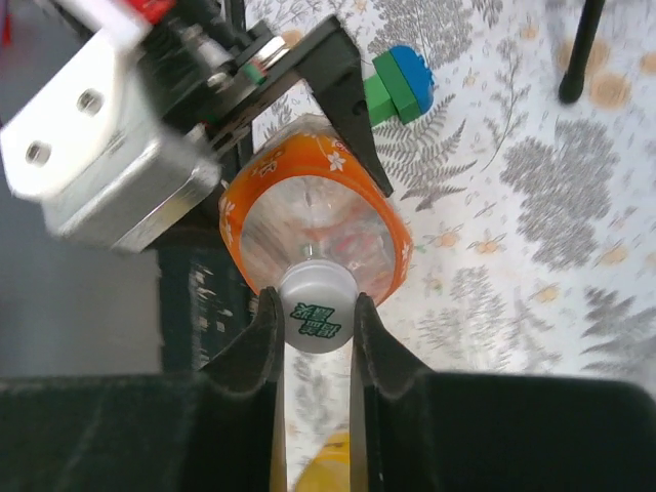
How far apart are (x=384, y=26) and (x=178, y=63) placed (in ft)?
1.32

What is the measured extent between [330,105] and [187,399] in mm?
148

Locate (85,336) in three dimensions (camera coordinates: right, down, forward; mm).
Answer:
(-313, 111, 515)

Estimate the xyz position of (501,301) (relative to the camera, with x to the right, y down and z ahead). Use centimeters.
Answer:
(15.0, 4.4, 34.6)

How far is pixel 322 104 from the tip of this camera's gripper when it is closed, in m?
0.08

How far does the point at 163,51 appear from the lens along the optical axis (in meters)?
0.09

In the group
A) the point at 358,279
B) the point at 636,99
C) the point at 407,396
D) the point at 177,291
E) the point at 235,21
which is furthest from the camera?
the point at 235,21

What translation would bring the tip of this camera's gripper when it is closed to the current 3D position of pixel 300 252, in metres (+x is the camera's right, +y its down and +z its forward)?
(-0.010, -0.018, 0.024)

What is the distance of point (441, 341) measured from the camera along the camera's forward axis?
1.176ft

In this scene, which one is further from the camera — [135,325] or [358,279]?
[135,325]

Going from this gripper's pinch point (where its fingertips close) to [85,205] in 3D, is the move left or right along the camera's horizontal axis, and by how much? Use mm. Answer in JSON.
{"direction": "left", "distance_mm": 57}

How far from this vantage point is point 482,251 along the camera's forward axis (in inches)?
14.10

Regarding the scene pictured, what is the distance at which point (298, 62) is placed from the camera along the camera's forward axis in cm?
13.8

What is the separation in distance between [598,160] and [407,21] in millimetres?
235

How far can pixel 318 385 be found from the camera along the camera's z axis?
1.271ft

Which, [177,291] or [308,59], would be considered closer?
[308,59]

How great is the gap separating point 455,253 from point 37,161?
32.7cm

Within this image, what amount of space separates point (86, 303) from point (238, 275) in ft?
0.76

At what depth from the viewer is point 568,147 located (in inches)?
13.62

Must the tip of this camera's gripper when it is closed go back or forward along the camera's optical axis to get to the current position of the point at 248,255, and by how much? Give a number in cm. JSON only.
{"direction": "forward", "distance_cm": 3.4}

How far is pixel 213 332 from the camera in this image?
0.45m

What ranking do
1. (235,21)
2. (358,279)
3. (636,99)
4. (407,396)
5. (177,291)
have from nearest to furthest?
(407,396) → (358,279) → (636,99) → (177,291) → (235,21)

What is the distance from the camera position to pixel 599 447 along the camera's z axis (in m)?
0.03

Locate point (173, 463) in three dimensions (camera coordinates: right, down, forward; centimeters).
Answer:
(-1.1, 1.6, 3.0)

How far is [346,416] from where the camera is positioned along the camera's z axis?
0.149 ft

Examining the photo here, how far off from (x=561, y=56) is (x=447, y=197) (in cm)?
16.0

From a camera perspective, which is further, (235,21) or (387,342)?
(235,21)
